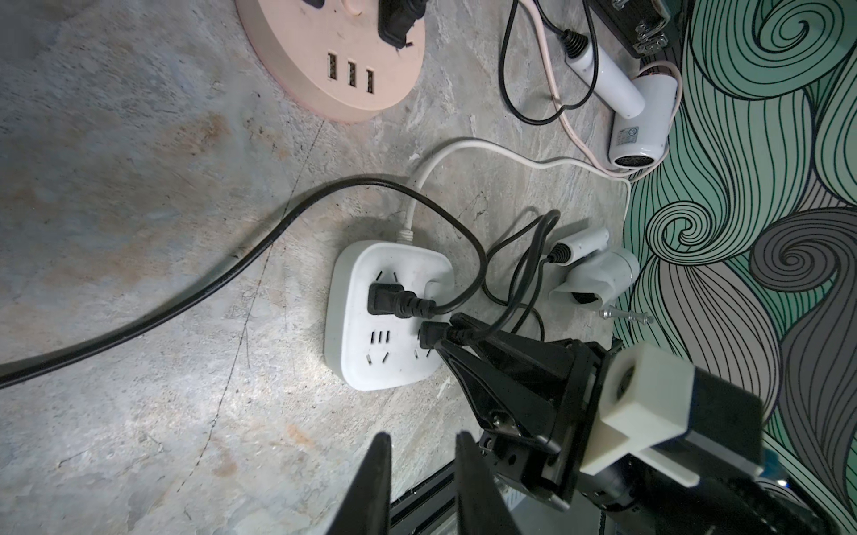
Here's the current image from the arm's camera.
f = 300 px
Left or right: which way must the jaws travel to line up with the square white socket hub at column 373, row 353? Left.
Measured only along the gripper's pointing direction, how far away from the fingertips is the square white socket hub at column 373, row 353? Around 0.097 m.
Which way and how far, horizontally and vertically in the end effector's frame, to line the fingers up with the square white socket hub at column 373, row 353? 0.033 m to the left, 0.050 m down.
